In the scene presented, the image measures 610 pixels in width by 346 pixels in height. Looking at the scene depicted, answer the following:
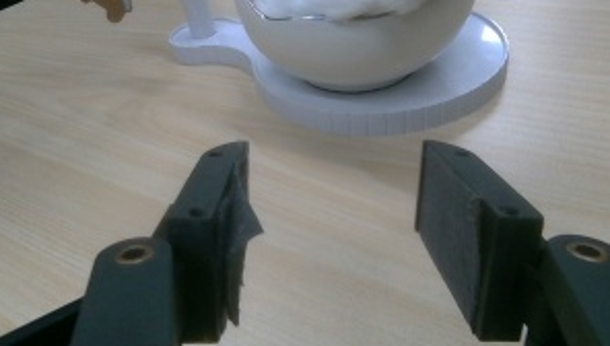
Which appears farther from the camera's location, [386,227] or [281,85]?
[281,85]

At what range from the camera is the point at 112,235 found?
217mm

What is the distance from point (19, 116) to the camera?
318 millimetres

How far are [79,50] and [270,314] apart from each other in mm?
340

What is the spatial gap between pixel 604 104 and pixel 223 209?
0.816ft

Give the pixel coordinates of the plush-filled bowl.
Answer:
(363,54)

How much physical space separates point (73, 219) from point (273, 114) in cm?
12.7

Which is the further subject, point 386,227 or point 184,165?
point 184,165

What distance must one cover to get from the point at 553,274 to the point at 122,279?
6.2 cm

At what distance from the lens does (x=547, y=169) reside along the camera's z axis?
214 millimetres

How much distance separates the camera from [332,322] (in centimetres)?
17.0

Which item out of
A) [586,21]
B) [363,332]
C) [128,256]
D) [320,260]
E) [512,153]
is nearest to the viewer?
[128,256]

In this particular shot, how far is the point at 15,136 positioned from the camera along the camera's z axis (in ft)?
0.977

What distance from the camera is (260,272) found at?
0.623 feet

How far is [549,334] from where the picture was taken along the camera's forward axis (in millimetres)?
70

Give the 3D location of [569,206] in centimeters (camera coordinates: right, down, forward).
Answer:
(11.4, 1.4, 19.6)

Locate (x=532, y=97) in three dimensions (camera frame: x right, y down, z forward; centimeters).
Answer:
(13.1, -4.4, 25.8)

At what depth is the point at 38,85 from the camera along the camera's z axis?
353 mm
